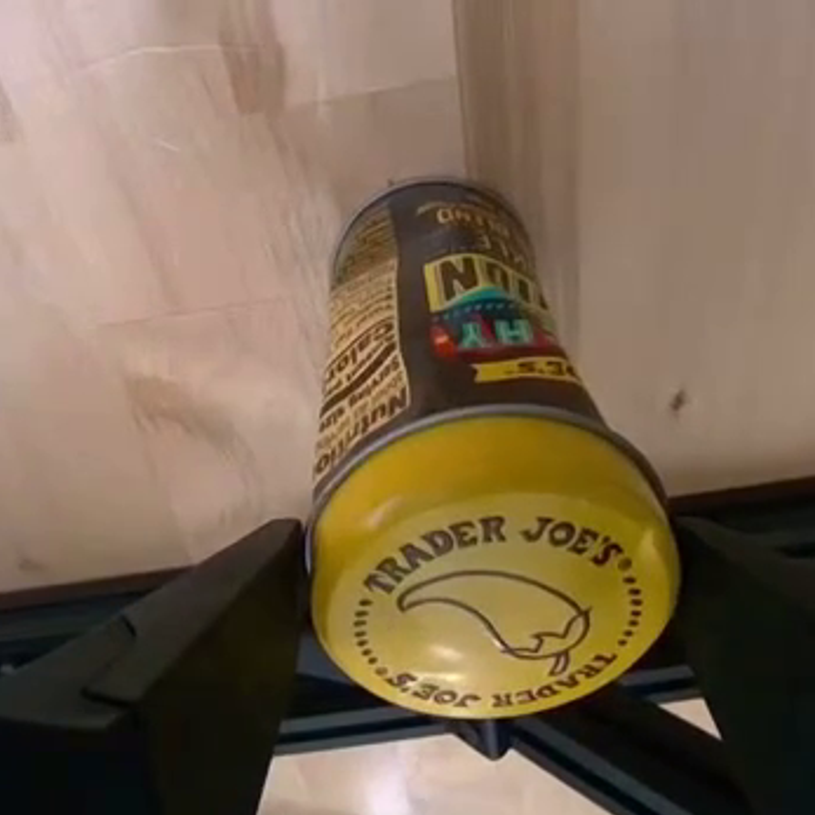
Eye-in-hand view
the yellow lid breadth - 43 mm.
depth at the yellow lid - 87 mm.
